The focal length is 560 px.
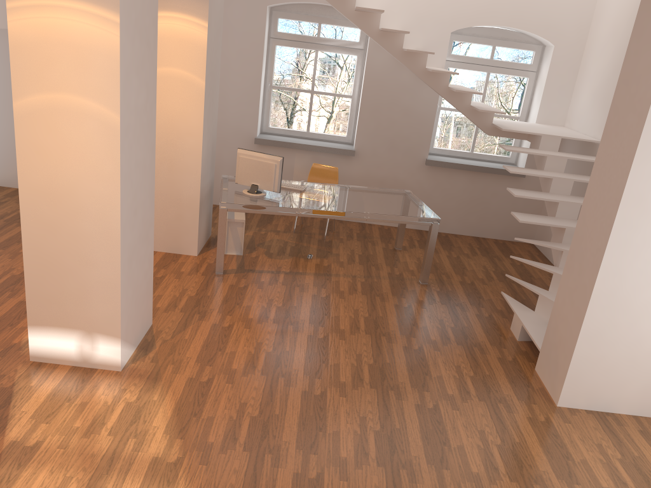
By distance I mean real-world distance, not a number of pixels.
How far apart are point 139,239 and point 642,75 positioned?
3491mm

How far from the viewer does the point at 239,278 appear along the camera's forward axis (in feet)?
18.4

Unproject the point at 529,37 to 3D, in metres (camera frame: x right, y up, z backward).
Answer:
(2.64, 2.68, -7.31)

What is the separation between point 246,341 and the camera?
14.7 feet

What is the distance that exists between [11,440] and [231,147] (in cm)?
500

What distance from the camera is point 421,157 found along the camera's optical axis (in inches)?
296

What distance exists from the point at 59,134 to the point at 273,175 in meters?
2.57

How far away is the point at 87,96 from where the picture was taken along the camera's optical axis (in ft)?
10.8

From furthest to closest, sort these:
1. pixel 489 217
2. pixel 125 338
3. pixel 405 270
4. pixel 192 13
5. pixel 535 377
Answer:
pixel 489 217 > pixel 405 270 > pixel 192 13 > pixel 535 377 > pixel 125 338

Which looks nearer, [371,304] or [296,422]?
[296,422]

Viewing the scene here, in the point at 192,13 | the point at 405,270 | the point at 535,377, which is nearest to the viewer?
the point at 535,377

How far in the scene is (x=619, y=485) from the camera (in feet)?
11.3

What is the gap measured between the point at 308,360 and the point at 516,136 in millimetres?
4044

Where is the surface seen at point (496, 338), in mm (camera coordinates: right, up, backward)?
(1531, -853, -5057)

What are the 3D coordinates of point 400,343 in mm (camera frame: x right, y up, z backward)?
(632, -841, -4768)

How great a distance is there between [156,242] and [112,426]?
9.37ft

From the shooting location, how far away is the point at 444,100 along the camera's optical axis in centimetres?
930

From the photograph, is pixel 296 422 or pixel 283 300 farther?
pixel 283 300

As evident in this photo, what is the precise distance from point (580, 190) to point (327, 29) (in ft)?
15.4

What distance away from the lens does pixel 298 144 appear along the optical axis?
7.42 m

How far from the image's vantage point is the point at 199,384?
3891mm

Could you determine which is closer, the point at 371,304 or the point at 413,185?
the point at 371,304

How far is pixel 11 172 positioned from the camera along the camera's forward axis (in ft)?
24.2
